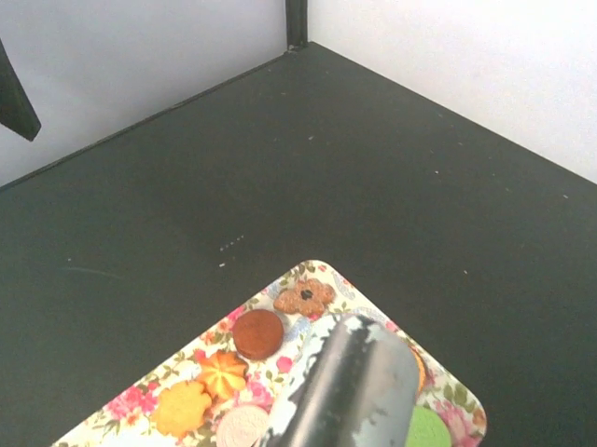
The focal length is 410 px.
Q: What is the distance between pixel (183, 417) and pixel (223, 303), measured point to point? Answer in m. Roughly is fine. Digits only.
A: 0.11
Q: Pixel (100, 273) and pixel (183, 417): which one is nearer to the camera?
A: pixel (183, 417)
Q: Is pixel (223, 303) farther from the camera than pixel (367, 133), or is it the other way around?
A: pixel (367, 133)
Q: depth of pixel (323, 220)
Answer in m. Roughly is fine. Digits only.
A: 0.46
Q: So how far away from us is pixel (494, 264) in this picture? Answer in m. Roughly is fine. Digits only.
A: 0.41
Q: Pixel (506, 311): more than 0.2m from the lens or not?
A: Yes.
